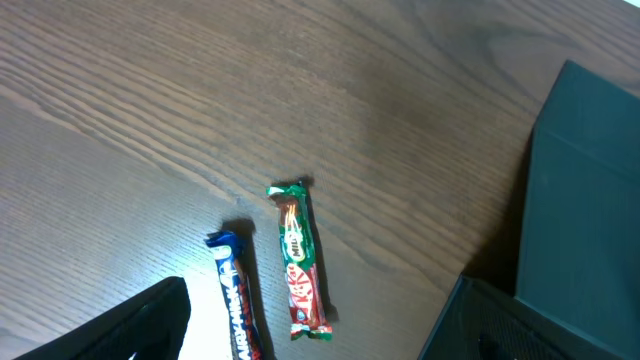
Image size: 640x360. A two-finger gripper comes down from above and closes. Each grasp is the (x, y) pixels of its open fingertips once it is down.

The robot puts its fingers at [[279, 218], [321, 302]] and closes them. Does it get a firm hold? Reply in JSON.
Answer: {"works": false, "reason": "too_narrow"}

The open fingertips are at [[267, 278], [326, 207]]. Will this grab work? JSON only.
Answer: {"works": true}

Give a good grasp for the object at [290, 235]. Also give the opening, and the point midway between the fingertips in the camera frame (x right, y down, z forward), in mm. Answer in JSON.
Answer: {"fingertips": [[273, 264], [327, 254]], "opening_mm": 51, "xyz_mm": [-20, 74, 301]}

